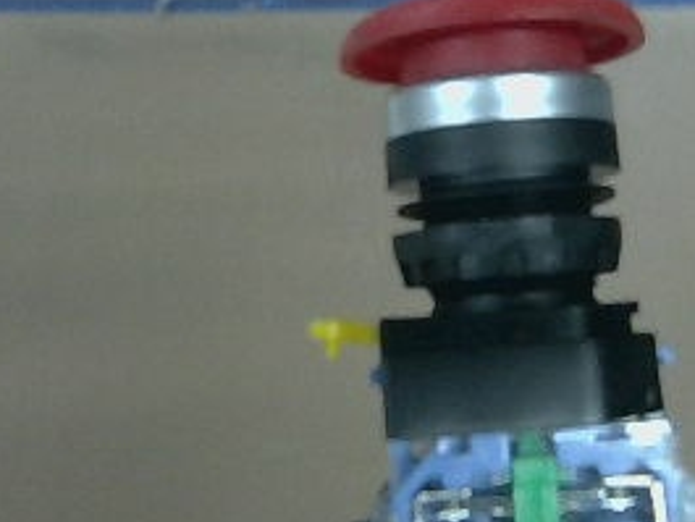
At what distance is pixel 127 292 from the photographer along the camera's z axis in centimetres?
49.5

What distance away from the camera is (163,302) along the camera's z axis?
492 millimetres

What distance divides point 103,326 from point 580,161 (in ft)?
1.213

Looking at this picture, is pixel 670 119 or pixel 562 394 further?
pixel 670 119

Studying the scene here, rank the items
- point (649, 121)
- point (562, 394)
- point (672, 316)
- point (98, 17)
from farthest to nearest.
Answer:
1. point (98, 17)
2. point (649, 121)
3. point (672, 316)
4. point (562, 394)

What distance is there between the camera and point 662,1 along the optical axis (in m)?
0.548

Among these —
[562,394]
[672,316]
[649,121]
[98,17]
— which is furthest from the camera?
[98,17]

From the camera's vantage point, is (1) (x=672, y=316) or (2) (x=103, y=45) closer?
(1) (x=672, y=316)

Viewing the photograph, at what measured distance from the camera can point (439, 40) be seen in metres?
0.143

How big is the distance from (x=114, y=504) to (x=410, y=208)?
0.337 m

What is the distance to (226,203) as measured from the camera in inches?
20.10

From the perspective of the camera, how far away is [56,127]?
20.84 inches

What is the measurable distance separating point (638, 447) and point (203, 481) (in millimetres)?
338

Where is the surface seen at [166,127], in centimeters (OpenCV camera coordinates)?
(-7.8, -5.8, 52.7)

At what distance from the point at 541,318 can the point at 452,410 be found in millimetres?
15

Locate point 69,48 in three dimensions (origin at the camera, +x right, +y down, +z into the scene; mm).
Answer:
(-124, -95, 547)

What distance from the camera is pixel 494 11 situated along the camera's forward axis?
0.456 ft

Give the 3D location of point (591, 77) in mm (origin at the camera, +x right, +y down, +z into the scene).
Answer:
(30, -22, 146)

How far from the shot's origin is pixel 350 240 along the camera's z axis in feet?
1.645

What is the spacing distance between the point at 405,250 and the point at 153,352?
0.348 meters

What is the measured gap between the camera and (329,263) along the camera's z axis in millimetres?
497

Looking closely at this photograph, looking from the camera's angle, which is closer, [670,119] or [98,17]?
[670,119]
